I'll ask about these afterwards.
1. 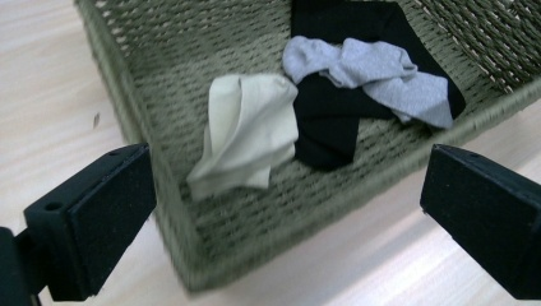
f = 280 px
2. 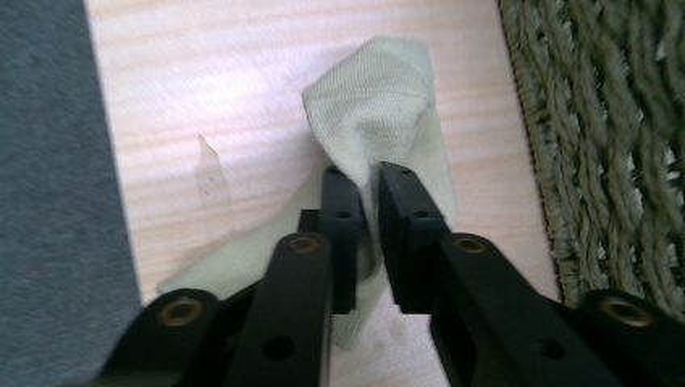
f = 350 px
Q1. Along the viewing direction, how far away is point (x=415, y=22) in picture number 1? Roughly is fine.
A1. 36 cm

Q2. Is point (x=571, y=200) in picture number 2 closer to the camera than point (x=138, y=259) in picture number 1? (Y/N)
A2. Y

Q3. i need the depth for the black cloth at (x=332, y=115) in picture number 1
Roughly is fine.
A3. 28 cm

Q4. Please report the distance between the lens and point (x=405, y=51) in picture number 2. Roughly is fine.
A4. 11 cm

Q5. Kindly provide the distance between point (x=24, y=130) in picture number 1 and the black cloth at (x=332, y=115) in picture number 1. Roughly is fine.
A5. 30 cm

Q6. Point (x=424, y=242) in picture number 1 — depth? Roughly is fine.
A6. 25 cm

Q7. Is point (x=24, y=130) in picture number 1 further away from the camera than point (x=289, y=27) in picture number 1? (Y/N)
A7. N

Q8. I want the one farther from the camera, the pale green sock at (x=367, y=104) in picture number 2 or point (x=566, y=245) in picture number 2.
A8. point (x=566, y=245) in picture number 2

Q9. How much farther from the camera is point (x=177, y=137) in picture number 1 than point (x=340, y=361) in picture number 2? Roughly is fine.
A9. 14 cm

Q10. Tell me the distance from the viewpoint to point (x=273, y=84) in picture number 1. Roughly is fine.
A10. 27 cm

